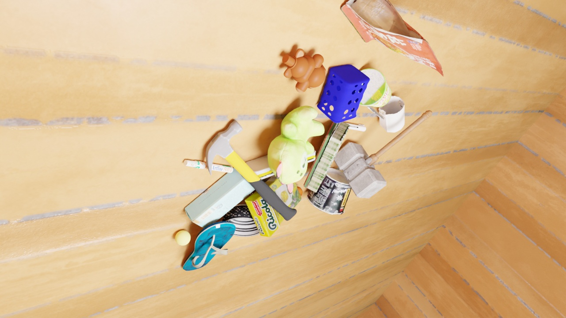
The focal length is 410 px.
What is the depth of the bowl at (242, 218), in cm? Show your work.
Edge pixels: (237, 204), (252, 236)
Real size parallel to the image plane ≈ 9.8 cm
Size in the image = √((252 − 237)² + (236 − 204)²) = 35 px
Depth = focal length × real size / size in the image = 410 × 9.8 / 35 = 114.8 cm
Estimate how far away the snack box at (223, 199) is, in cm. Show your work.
Edge pixels: (191, 221), (244, 178)
Real size parallel to the image plane ≈ 17.5 cm
Size in the image = √((244 − 191)² + (221 − 178)²) = 68 px
Depth = focal length × real size / size in the image = 410 × 17.5 / 68 = 105.5 cm
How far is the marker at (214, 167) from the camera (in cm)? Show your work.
Edge pixels: (182, 162), (233, 170)
Real size parallel to the image plane ≈ 12.1 cm
Size in the image = √((233 − 182)² + (170 − 162)²) = 52 px
Depth = focal length × real size / size in the image = 410 × 12.1 / 52 = 95.4 cm
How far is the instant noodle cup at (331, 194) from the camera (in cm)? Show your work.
Edge pixels: (343, 174), (314, 207)
Real size parallel to the image plane ≈ 14.2 cm
Size in the image = √((343 − 314)² + (207 − 174)²) = 44 px
Depth = focal length × real size / size in the image = 410 × 14.2 / 44 = 132.3 cm
